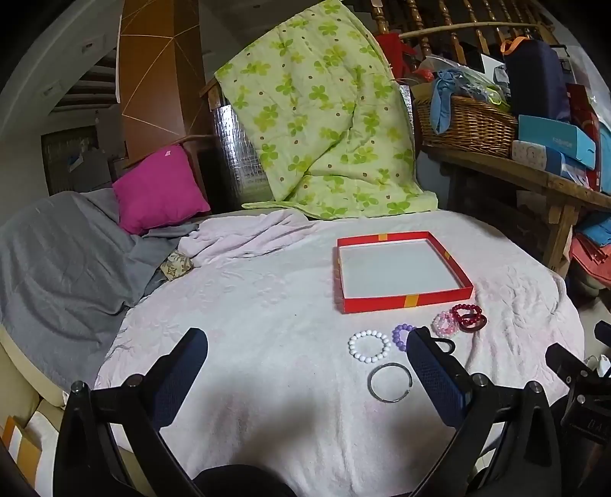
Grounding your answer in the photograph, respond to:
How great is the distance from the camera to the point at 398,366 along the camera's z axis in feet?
0.983

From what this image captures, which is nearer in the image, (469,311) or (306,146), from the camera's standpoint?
(469,311)

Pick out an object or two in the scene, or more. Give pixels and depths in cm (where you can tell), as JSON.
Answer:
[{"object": "pink bead bracelet", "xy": [445, 323]}, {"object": "white bead bracelet", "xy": [369, 346]}, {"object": "purple bead bracelet", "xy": [401, 335]}, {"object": "magenta pillow", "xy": [160, 189], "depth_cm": 76.2}, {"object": "silver bangle", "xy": [389, 382]}, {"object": "shallow red tray", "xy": [406, 301], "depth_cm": 38.5}]

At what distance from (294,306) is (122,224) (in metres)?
0.754

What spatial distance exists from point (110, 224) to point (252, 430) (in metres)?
0.837

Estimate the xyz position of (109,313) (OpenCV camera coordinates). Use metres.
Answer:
(-0.567, 0.148, 0.492)

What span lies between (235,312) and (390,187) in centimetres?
83.0

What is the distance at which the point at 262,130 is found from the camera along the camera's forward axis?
0.973 meters

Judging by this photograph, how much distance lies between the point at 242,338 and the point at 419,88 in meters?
1.084

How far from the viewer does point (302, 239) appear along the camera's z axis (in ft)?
2.480

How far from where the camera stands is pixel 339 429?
0.782ft

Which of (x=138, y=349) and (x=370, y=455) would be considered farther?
(x=138, y=349)

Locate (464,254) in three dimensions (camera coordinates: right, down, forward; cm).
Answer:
(42.2, -2.2, 51.5)

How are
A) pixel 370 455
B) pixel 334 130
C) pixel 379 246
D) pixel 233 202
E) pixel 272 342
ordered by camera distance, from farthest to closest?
pixel 233 202 > pixel 334 130 > pixel 379 246 > pixel 272 342 > pixel 370 455

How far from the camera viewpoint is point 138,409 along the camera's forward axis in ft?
0.155

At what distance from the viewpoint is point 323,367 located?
0.327 metres

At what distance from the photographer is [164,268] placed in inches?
26.14

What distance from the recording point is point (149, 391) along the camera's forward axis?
2.26 inches
